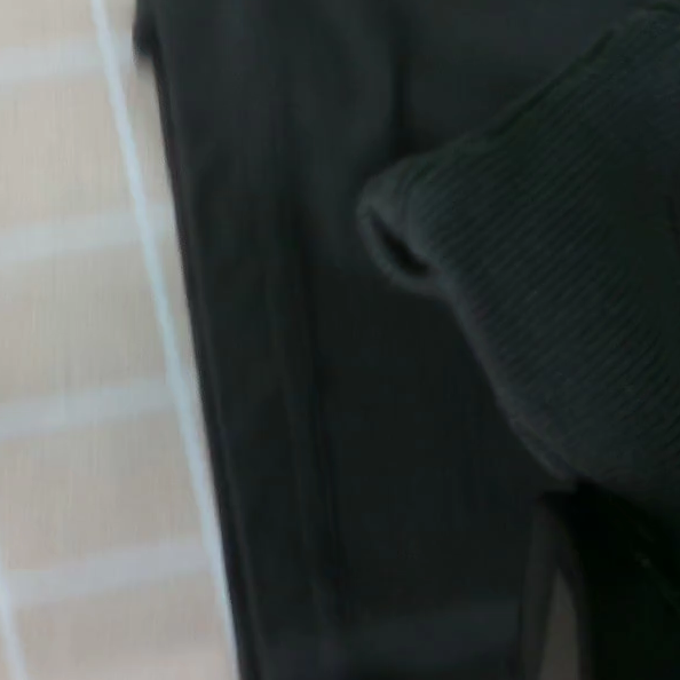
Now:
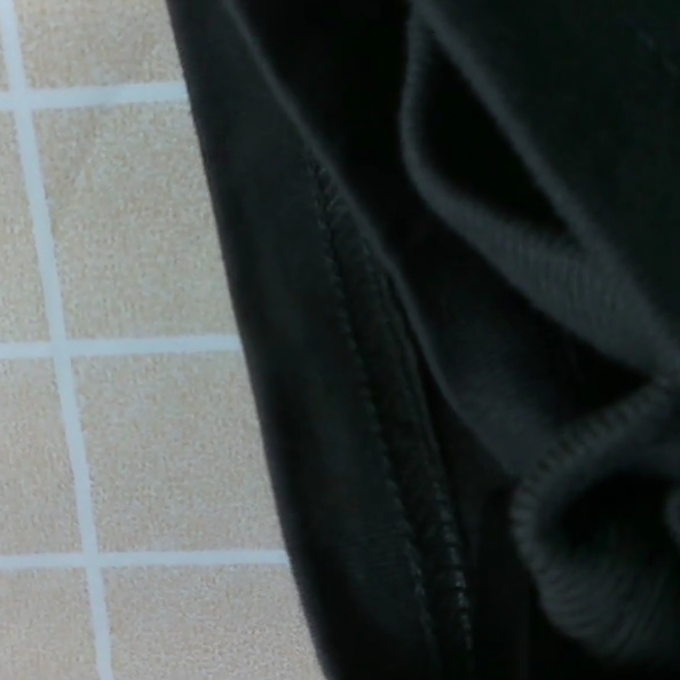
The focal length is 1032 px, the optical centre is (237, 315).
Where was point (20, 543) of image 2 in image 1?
out of view
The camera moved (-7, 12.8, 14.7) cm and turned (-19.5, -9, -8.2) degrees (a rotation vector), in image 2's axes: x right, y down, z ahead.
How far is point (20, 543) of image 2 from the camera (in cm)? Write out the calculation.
Same point in image 1: out of view, so can't triangulate
Depth by eye ≈ 17.9 cm
